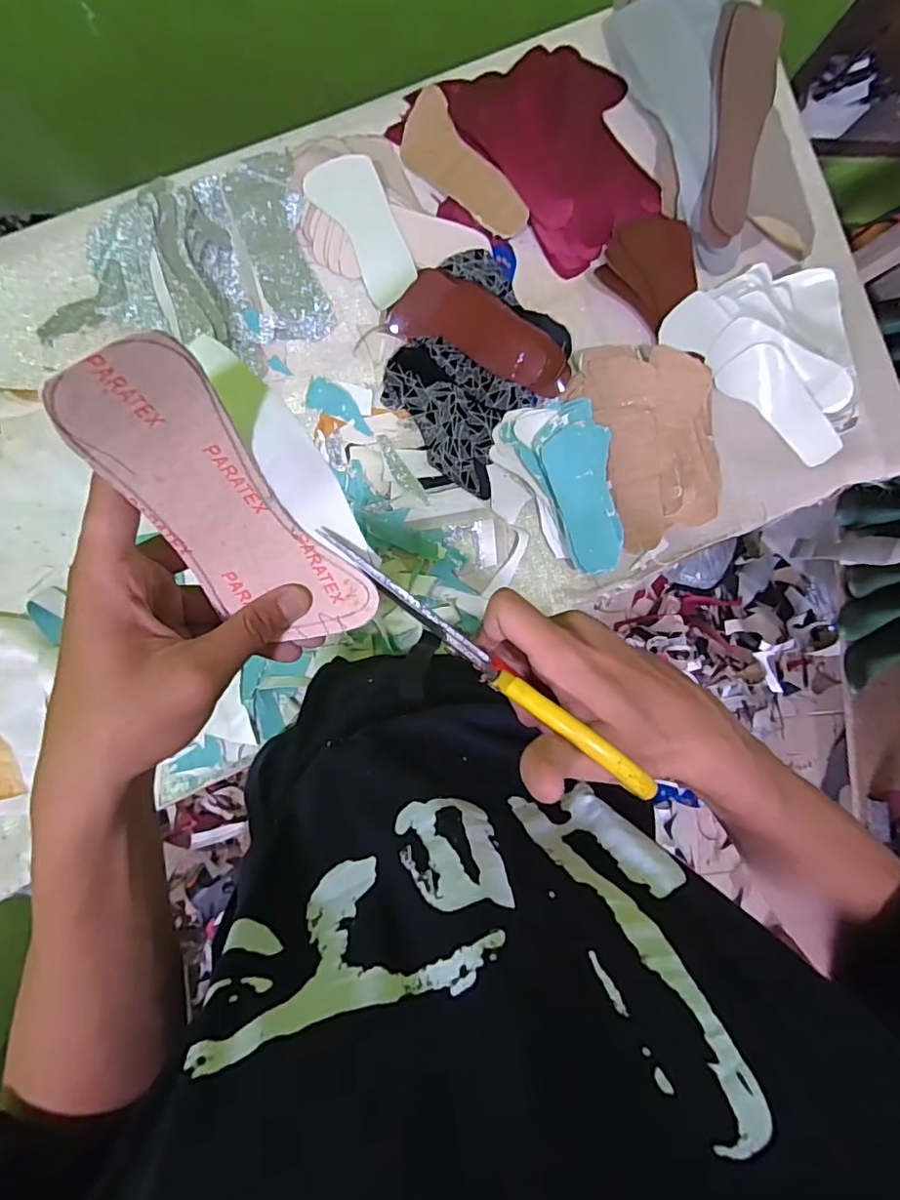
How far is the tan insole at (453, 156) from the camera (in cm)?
61.9
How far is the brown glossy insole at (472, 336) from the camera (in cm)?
61.1
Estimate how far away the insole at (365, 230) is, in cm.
59.8
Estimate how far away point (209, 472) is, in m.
0.21
